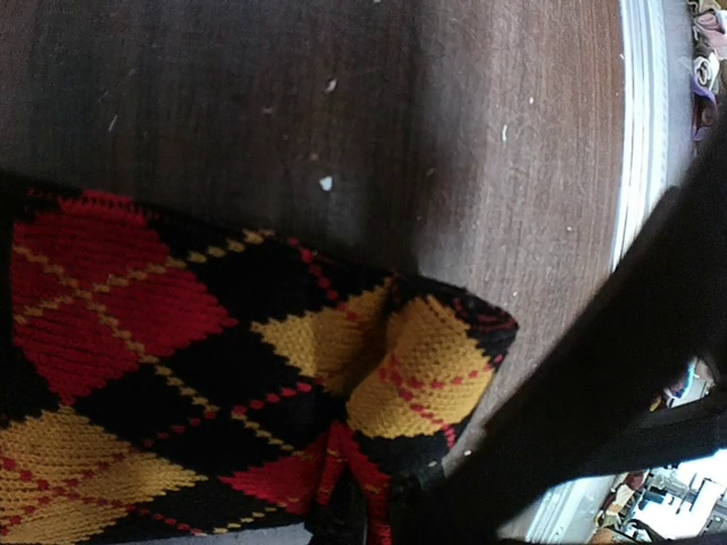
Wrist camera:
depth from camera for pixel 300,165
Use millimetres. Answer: 76 millimetres, roughly.
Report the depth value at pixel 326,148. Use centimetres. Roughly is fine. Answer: Approximately 8 centimetres.
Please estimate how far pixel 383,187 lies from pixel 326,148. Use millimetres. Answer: Around 18 millimetres.
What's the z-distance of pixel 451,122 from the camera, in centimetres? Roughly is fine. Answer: I'd estimate 10 centimetres.
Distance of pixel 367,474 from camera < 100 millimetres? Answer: yep
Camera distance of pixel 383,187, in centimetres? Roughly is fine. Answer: Depth: 9 centimetres.
